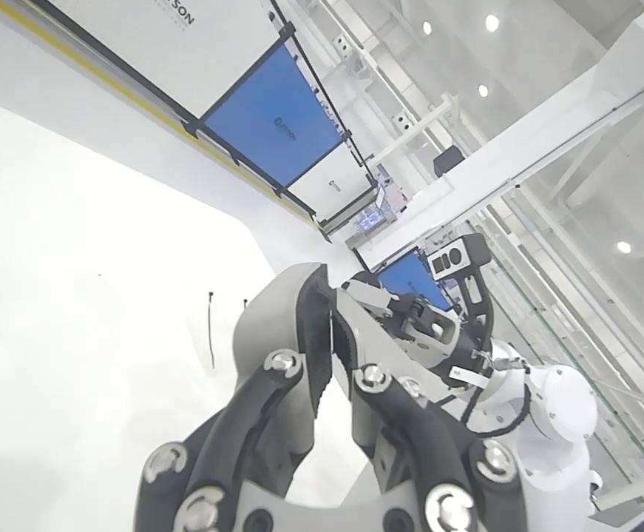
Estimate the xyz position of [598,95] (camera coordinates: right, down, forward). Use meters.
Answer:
(2.057, -1.267, 2.506)

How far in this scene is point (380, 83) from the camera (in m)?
5.164

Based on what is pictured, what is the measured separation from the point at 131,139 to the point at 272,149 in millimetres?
1317

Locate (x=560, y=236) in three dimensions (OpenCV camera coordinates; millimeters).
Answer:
(3038, -374, 4215)

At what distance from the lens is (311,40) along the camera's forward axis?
5238mm

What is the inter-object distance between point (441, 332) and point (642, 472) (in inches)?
238.76

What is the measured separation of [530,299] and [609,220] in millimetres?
1587

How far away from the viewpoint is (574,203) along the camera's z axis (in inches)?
155.78

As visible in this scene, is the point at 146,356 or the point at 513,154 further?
the point at 513,154

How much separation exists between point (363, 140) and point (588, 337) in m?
4.169

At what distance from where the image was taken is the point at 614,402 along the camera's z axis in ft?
14.162

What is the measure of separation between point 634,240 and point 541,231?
117.4cm

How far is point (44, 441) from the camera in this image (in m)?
0.227

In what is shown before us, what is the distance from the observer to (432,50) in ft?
15.364

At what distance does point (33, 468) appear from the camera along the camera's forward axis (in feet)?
0.693

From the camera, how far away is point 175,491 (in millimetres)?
66

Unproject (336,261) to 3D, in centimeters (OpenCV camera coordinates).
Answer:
(16.6, -3.9, 365.8)

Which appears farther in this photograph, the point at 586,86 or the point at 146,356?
the point at 586,86

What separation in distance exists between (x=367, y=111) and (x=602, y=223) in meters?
3.395

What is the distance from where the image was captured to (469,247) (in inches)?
13.54

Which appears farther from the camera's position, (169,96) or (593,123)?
(593,123)

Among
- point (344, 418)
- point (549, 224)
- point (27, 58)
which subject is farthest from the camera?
point (549, 224)

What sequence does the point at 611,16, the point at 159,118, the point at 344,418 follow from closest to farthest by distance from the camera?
the point at 344,418, the point at 159,118, the point at 611,16
